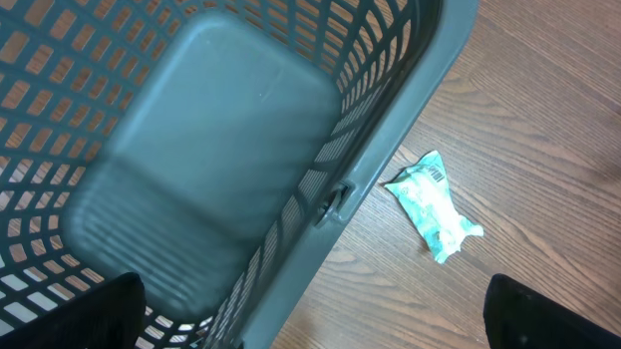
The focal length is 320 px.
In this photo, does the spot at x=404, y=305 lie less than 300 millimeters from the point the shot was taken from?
no

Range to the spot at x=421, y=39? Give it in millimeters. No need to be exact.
~167 millimeters

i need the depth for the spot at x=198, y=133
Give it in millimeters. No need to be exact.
~419 millimeters

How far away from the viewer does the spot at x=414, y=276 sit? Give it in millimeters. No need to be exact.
~434 millimeters

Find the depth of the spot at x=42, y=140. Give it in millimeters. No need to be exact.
~341 millimeters

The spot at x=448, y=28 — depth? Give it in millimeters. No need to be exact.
~158 millimeters

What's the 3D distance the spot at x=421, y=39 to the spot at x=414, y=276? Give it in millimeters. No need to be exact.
~348 millimeters

